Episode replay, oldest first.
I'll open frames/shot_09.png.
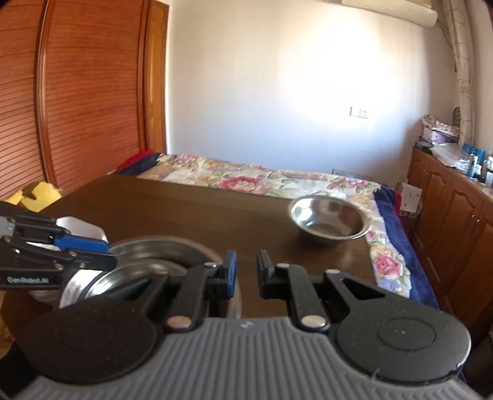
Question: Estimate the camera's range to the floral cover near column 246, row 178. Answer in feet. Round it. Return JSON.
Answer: {"answer_ft": 4}

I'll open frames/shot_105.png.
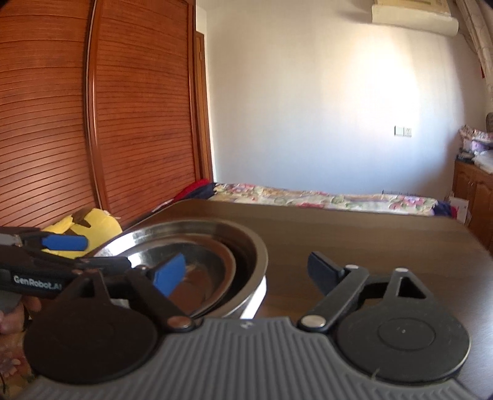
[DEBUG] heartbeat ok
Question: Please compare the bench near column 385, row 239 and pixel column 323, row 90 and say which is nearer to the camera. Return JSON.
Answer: {"answer": "bench near column 385, row 239"}

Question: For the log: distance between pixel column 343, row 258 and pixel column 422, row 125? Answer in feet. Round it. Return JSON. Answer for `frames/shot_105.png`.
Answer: {"answer_ft": 6}

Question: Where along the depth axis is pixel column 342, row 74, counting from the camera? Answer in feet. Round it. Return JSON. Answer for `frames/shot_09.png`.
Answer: {"answer_ft": 5}

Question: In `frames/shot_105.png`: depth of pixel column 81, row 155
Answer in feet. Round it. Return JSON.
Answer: {"answer_ft": 2}

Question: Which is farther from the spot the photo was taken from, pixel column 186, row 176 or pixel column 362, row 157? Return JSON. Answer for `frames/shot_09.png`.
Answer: {"answer": "pixel column 362, row 157"}

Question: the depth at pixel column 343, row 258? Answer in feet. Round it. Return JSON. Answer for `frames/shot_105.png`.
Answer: {"answer_ft": 1}

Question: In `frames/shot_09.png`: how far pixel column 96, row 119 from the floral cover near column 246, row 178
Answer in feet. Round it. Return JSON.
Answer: {"answer_ft": 3}

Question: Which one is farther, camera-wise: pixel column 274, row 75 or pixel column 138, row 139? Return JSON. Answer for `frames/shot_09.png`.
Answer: {"answer": "pixel column 274, row 75"}

